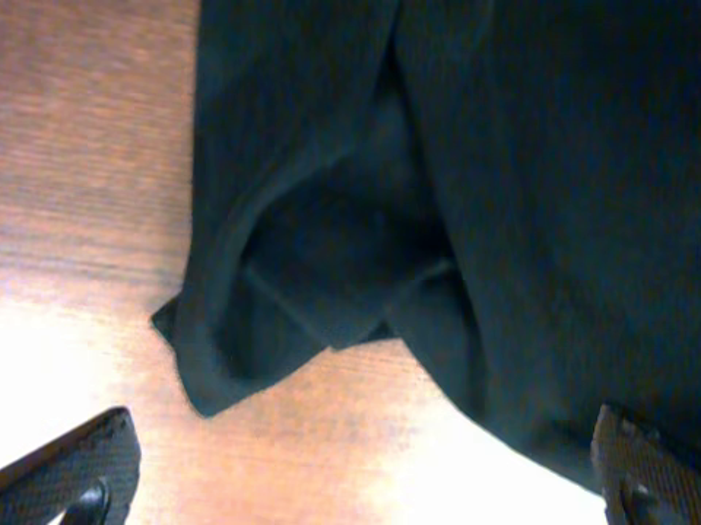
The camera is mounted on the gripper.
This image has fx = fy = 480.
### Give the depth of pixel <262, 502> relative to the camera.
Somewhere near 20.1 cm.

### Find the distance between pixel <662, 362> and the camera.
About 19.2 cm from the camera.

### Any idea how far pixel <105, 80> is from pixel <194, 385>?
Roughly 11.2 cm.

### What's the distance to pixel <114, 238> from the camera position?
Pixel <114, 238> sits about 17.3 cm away.

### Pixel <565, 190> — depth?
The camera is 17.4 cm from pixel <565, 190>.

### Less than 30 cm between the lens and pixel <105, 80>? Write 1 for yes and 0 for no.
1

